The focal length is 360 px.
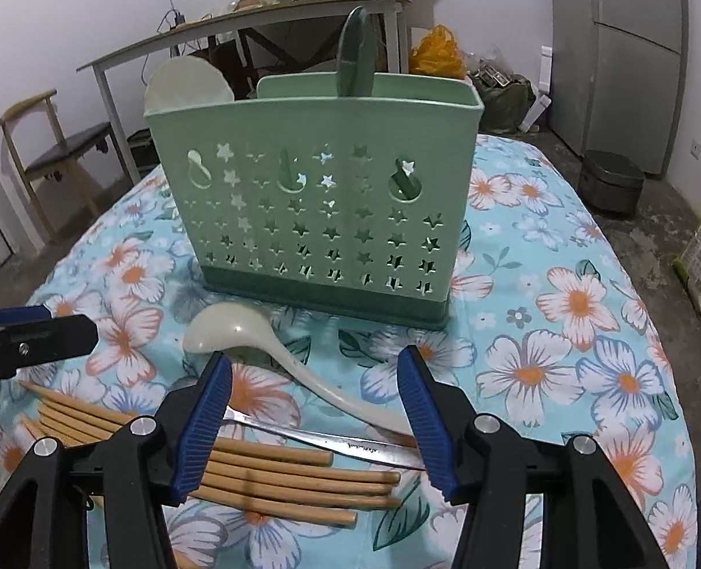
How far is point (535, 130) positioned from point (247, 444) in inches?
87.47

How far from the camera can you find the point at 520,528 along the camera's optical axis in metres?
0.046

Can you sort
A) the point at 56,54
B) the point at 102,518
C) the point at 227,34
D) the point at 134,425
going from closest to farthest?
the point at 134,425
the point at 102,518
the point at 56,54
the point at 227,34

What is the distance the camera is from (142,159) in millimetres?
1655

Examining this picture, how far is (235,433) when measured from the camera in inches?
6.76

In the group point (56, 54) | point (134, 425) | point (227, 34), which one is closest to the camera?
point (134, 425)

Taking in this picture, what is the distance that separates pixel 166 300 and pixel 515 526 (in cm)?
25.0

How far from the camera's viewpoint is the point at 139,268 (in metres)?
0.252

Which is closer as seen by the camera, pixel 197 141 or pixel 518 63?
pixel 197 141

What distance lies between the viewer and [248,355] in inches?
7.91

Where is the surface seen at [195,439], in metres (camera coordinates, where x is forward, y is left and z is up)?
(0.077, 0.038, -0.040)

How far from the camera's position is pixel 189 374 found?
0.199m

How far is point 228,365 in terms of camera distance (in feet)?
0.372

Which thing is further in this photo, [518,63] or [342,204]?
[518,63]

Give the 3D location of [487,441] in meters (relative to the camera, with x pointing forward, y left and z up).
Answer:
(0.071, -0.032, -0.035)

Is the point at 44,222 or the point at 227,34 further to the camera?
the point at 227,34

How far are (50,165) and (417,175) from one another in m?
1.547

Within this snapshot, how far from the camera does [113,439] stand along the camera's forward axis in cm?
6.4

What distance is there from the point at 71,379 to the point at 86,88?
1.977 meters

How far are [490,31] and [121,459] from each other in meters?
2.324

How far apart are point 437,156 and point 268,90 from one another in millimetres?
126

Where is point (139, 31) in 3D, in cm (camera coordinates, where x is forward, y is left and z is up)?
(151.7, 129.6, 161.8)

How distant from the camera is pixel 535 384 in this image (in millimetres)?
181
